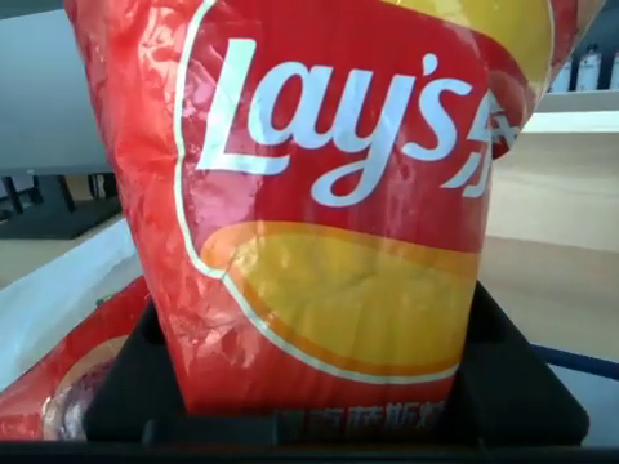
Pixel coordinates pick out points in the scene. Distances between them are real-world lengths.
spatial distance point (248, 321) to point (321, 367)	0.014 m
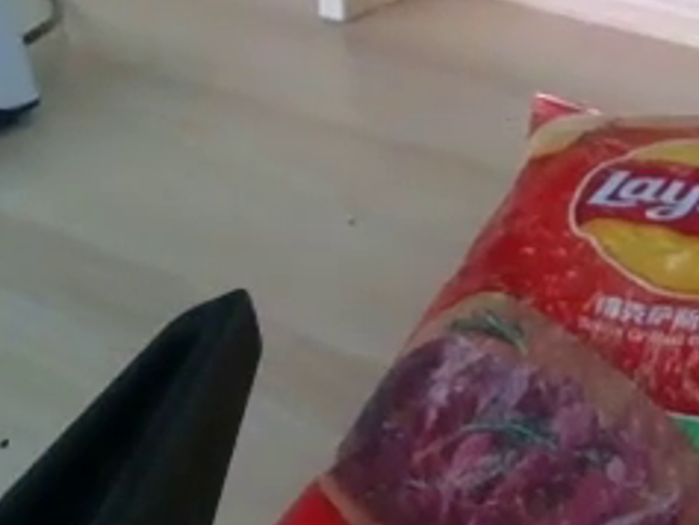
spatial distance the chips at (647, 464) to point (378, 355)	0.132 m
